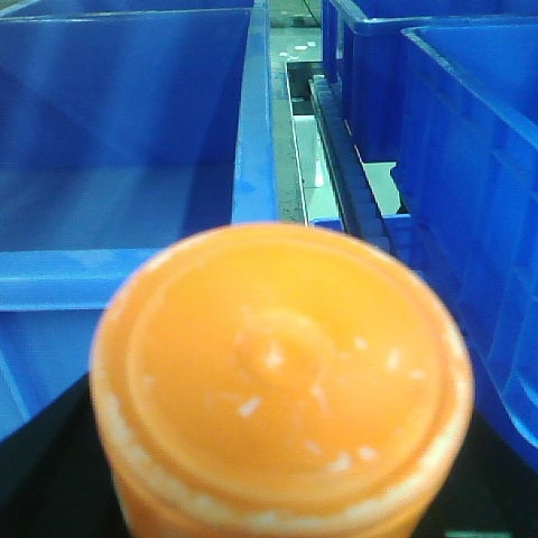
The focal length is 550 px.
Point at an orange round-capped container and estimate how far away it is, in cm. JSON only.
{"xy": [280, 371], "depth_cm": 7.2}
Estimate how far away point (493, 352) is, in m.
0.354
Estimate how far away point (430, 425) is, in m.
0.070
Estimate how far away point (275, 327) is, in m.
0.077
